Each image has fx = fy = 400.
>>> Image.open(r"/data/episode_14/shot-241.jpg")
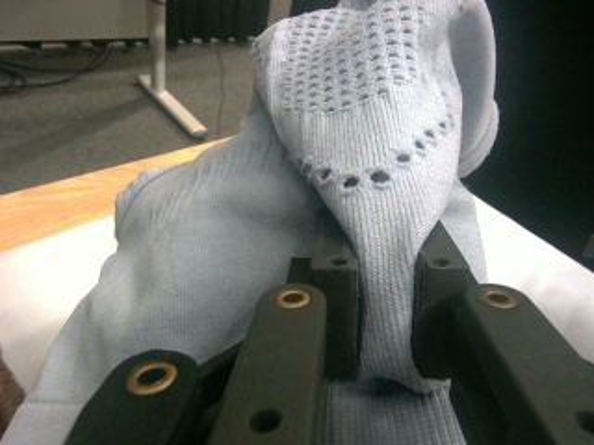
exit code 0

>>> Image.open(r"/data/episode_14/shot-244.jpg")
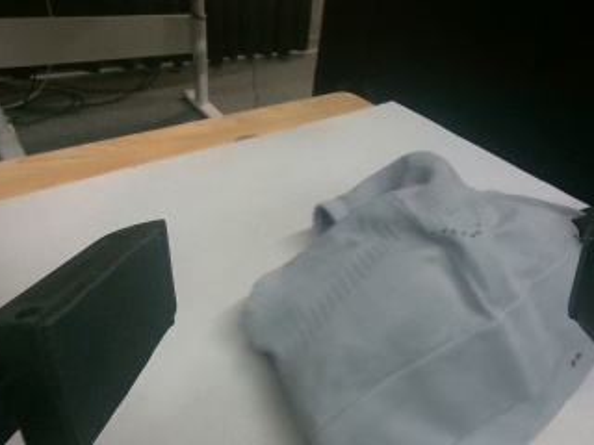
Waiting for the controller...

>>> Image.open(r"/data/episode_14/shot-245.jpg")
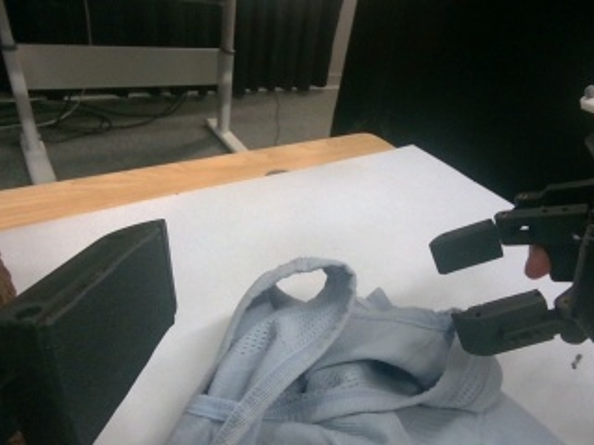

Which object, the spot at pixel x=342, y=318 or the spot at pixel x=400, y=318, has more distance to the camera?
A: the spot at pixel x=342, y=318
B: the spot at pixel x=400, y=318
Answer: B: the spot at pixel x=400, y=318
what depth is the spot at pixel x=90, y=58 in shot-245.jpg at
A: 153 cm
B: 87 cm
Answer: A: 153 cm
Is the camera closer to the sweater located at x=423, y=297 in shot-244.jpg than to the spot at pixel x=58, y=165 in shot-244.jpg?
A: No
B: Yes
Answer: B: Yes
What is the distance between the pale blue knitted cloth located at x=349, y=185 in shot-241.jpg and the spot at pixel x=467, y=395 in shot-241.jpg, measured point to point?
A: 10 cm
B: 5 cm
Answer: B: 5 cm
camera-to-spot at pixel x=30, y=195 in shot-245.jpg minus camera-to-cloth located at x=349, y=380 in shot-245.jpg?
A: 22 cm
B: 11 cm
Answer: A: 22 cm
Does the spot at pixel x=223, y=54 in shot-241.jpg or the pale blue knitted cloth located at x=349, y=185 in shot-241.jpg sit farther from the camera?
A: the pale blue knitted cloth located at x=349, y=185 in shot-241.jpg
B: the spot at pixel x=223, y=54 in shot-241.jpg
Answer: B: the spot at pixel x=223, y=54 in shot-241.jpg
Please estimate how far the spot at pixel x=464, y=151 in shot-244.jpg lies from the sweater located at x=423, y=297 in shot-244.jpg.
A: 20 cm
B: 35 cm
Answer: B: 35 cm
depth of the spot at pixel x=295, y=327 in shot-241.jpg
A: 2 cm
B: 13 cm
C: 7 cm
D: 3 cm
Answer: C: 7 cm
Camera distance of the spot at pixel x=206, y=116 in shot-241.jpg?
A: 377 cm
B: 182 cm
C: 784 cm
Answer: B: 182 cm
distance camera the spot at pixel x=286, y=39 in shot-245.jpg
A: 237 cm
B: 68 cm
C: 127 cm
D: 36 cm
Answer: A: 237 cm
